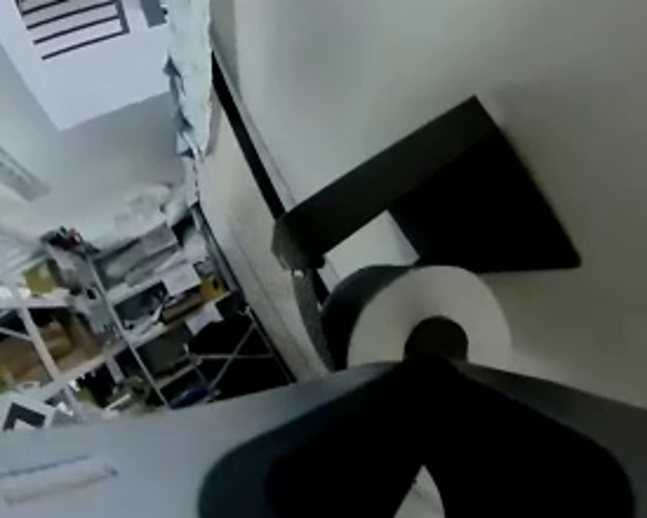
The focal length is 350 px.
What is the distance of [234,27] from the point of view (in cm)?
51.0

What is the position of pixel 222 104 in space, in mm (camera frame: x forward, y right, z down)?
(784, -245, -339)

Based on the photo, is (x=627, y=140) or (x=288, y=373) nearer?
(x=627, y=140)

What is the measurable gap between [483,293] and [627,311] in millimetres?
73

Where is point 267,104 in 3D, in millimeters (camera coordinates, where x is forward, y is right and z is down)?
(553, -100, -243)

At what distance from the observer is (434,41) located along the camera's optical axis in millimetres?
146

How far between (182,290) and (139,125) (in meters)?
1.390

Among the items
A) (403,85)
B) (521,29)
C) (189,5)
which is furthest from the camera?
(189,5)

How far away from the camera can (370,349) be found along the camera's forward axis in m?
0.163

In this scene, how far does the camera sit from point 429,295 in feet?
0.556

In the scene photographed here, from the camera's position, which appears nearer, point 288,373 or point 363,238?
point 363,238

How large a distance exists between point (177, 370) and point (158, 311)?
0.521 metres

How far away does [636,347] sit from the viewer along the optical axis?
0.430 ft

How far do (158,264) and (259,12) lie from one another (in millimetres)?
3139

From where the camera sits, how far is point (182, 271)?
10.550 ft

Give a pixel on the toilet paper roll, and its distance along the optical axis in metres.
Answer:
[417,309], 0.167 metres

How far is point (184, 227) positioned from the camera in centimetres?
323.6

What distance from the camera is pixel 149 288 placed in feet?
10.424
